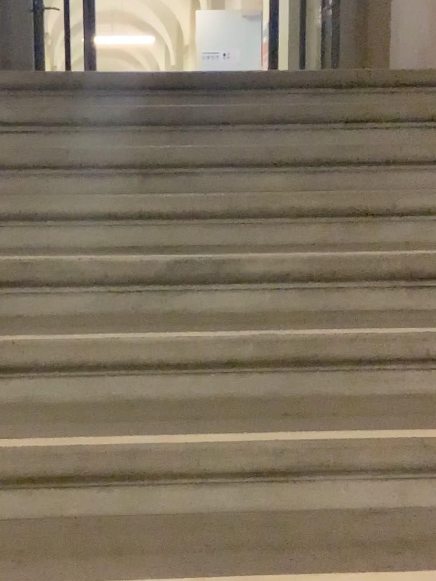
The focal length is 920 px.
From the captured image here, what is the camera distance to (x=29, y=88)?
132 inches

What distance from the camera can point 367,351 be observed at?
220 centimetres

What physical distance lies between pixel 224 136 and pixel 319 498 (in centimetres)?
163

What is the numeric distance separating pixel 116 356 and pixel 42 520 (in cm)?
50

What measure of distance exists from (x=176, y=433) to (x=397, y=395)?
502 mm

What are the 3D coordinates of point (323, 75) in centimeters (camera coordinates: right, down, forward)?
(40, -82, 355)

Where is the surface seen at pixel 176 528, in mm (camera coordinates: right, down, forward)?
(-79, 452, 1756)

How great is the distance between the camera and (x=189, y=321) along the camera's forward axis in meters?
2.27

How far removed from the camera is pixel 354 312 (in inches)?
92.2

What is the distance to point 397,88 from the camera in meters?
3.49

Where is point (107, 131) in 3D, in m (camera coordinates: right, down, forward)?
(-0.38, -0.54, 3.11)

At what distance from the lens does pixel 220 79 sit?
3461 millimetres

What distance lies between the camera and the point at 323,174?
9.67 ft

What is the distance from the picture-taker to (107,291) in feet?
7.71

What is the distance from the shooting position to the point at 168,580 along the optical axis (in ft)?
5.02
